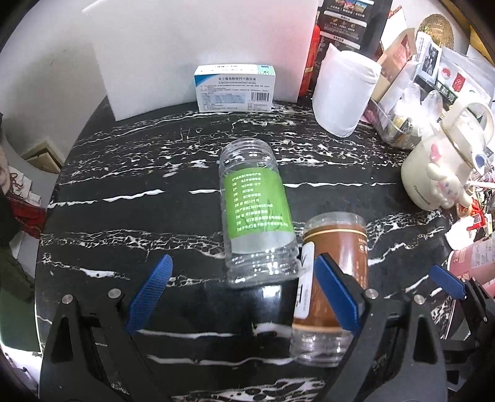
Teleop here, how wide is the green label located at [256, 205] so I can set the jaws?
[A] 4.9 cm [B] 2.3 cm [C] 10.5 cm
Answer: [A]
how far apart the green label located at [256, 205] and the white roll located at [348, 79]
[A] 44.3 cm [B] 178.8 cm [C] 22.0 cm [D] 89.0 cm
Answer: [C]
From the camera's point of view, which is nearer: the white roll located at [348, 79] or the green label located at [256, 205]?
[A] the white roll [B] the green label
Answer: [B]
